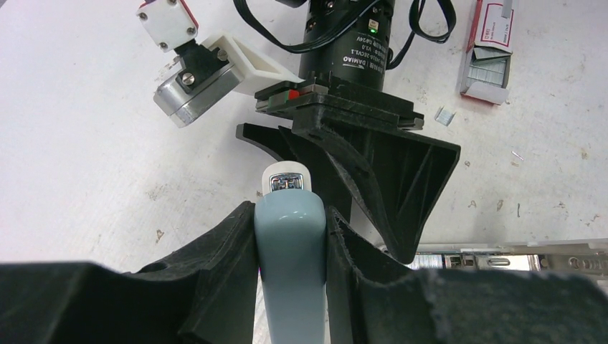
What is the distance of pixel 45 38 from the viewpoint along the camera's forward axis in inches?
12.67

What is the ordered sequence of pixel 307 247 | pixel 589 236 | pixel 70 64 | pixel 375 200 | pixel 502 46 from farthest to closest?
pixel 70 64 > pixel 502 46 > pixel 589 236 > pixel 375 200 > pixel 307 247

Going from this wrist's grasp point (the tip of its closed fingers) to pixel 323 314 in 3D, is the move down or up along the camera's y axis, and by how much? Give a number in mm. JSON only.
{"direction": "down", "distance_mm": 46}

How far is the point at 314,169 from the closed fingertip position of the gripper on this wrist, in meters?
0.097

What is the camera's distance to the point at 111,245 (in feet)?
0.878

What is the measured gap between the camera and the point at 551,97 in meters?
0.298

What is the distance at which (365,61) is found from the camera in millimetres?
183

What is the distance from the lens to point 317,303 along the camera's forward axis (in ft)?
0.446

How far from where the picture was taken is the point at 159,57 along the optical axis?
314 mm

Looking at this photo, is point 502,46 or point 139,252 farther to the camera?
point 502,46

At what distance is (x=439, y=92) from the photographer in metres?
0.301

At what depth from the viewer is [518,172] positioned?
0.919ft

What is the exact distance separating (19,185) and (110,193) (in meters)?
0.085

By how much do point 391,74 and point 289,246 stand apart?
0.246 metres

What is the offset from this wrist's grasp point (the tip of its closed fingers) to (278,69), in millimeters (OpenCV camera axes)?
(-8, -75, 22)

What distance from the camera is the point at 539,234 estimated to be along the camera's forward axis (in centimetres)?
26.6

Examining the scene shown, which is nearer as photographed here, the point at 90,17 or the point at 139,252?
the point at 139,252

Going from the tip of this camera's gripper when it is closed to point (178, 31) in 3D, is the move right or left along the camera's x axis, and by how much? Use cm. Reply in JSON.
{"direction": "left", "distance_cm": 5.0}

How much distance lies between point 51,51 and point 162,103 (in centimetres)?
26.9

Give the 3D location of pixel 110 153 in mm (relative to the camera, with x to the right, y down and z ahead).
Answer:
(-180, -21, 289)

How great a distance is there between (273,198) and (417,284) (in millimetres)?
87

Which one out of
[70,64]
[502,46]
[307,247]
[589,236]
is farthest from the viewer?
[70,64]

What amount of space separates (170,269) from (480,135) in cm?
30.0

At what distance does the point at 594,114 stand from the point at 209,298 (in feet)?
1.259

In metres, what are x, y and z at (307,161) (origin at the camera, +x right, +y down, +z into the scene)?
(0.004, -0.011, 0.240)

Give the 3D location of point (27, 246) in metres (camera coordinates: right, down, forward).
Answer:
(-0.240, 0.062, 0.268)
